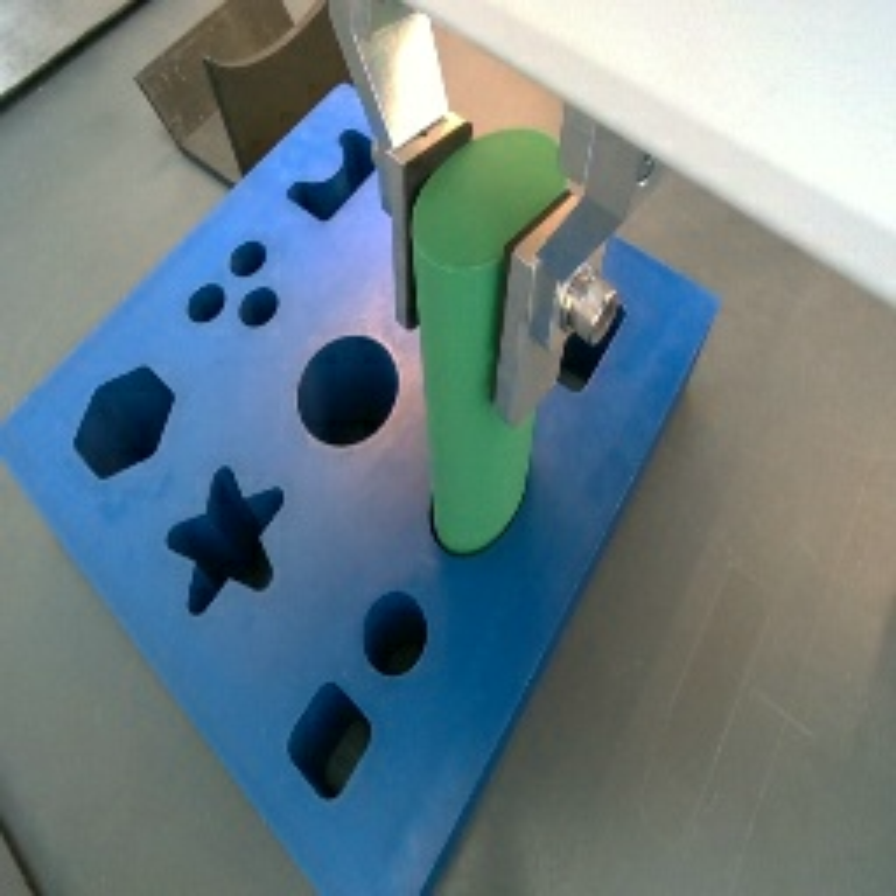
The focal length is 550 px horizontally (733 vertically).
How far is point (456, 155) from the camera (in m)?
0.14
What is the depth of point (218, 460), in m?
0.22
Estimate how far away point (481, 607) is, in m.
0.19
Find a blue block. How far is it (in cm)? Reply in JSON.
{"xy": [362, 684], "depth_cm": 18.5}
